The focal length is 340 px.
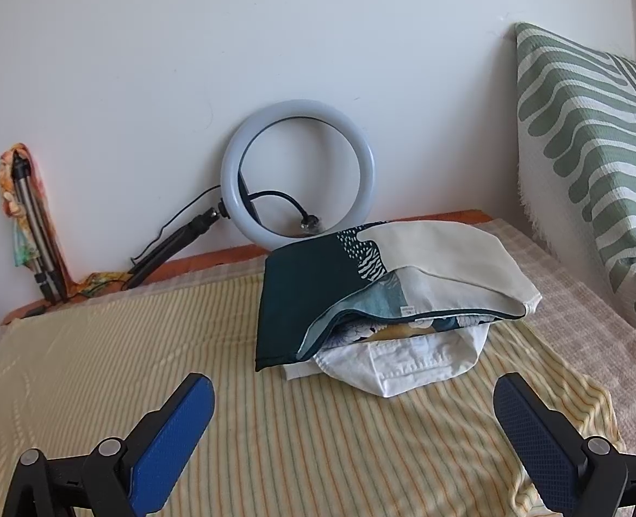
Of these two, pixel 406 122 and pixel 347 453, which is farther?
pixel 406 122

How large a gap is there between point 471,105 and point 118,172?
660 mm

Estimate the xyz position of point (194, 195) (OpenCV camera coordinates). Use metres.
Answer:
(-0.220, -0.113, 0.557)

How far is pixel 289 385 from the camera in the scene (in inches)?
12.09

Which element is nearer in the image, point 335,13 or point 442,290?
point 442,290

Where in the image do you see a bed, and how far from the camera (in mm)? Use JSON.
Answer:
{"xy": [633, 352], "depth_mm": 250}

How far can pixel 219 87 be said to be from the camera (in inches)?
18.81

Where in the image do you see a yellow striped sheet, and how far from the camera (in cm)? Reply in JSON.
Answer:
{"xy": [305, 461], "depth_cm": 23.3}

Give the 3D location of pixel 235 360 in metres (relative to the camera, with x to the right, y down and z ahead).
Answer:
(-0.092, 0.110, 0.346)

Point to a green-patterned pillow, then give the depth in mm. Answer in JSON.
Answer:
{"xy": [604, 134], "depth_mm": 378}

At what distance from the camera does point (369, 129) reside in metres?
0.546

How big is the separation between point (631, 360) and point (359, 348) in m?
0.330

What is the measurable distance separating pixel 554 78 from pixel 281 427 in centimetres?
67.0

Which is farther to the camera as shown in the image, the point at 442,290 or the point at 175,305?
the point at 175,305

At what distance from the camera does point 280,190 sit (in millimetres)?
563

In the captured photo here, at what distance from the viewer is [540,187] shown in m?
0.501

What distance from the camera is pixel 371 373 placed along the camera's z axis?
0.903 feet

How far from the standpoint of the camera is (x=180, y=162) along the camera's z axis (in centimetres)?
52.5

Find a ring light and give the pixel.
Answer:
[298, 173]

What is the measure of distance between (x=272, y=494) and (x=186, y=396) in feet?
0.577

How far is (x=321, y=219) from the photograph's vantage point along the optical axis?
1.920 ft
